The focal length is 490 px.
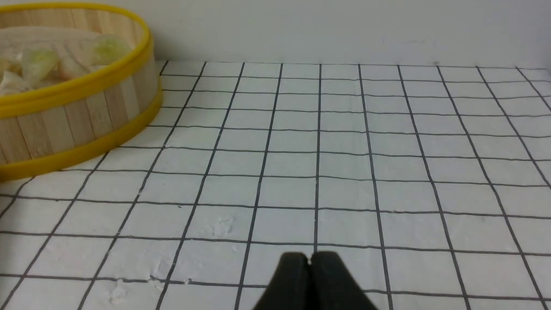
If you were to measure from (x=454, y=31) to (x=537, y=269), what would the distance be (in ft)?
1.117

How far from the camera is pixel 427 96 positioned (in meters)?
0.532

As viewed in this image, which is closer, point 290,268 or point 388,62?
point 290,268

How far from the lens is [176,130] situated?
0.481m

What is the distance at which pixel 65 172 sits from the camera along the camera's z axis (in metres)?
0.425

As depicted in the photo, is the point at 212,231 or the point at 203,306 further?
the point at 212,231

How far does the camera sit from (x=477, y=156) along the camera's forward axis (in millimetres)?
433

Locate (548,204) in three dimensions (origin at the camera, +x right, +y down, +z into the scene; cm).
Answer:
(21.1, 3.8, 37.6)

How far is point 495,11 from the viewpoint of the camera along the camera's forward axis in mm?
559

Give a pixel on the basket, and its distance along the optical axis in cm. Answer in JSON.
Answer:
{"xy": [55, 114], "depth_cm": 40.5}

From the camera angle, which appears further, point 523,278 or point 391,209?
point 391,209

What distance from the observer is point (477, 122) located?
48.4 cm

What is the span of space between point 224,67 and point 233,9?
0.068 metres

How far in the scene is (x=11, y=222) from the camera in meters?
0.372

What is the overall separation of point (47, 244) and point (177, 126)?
0.568ft

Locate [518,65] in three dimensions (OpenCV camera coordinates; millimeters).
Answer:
(296, -109, 594)

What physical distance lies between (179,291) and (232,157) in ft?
0.499

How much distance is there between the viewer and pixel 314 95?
538mm
